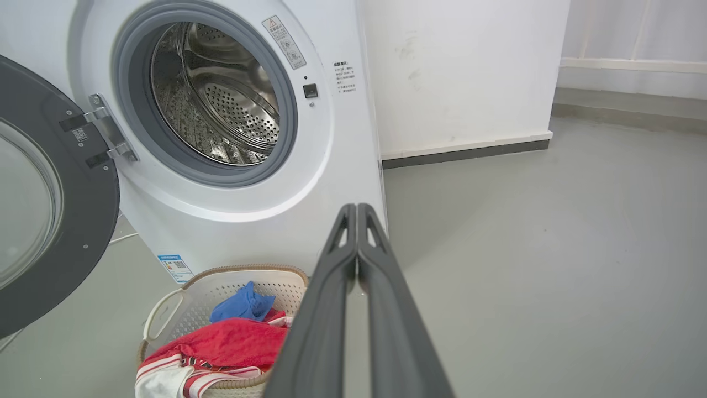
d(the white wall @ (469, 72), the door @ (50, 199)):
114.9 centimeters
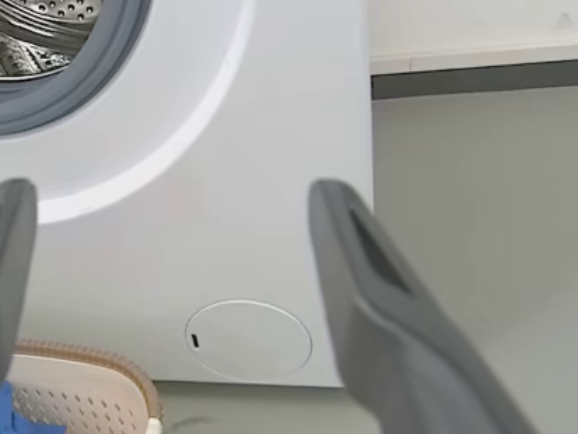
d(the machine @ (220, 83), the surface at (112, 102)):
8.9 centimeters
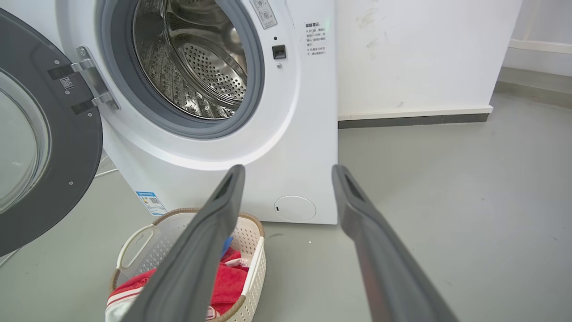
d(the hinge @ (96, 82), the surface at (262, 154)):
39.4 centimeters
